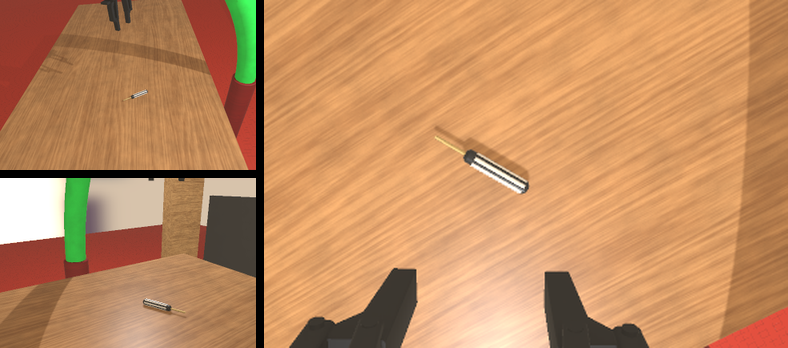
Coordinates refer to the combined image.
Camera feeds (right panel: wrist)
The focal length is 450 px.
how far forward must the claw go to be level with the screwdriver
approximately 273 millimetres
